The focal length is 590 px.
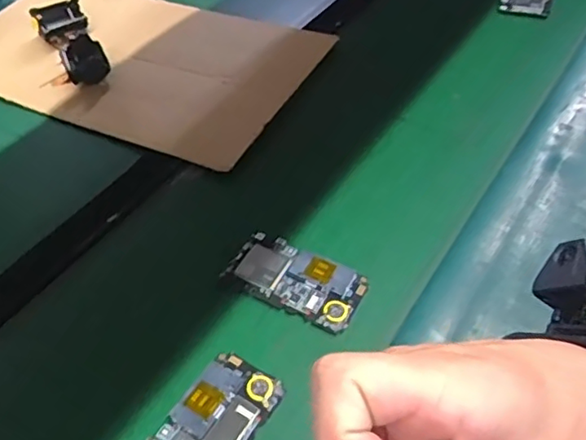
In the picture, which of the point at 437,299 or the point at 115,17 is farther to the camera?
the point at 115,17

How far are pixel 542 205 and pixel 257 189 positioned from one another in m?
0.293

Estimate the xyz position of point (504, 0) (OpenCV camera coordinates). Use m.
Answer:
(0.308, -0.320, 0.866)

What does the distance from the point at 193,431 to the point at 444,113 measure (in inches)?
18.30

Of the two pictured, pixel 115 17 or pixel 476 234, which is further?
pixel 115 17

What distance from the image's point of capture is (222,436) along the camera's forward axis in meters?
0.454

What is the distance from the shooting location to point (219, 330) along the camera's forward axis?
52.6cm

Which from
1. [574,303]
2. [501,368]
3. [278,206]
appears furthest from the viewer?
[278,206]

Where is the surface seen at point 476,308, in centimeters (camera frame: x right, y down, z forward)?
(16.0, 7.7, 52.8)

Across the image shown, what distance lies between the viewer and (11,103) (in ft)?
2.468

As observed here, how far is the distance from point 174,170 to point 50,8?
389 millimetres

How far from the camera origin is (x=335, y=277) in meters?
0.548

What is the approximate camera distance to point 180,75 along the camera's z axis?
0.771 metres

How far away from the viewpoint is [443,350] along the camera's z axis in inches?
8.82

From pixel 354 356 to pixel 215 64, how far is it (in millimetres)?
630

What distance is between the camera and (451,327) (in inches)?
20.30

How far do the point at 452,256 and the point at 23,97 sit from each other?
1.873ft

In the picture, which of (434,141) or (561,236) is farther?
(434,141)

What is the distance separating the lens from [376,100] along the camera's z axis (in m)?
0.787

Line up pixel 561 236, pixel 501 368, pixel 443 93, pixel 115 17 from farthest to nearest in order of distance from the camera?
pixel 115 17 → pixel 443 93 → pixel 561 236 → pixel 501 368

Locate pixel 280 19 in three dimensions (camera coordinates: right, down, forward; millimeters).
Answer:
(-21, -345, 1008)

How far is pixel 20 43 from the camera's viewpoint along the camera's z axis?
0.812 m

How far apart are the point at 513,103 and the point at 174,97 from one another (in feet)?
1.361
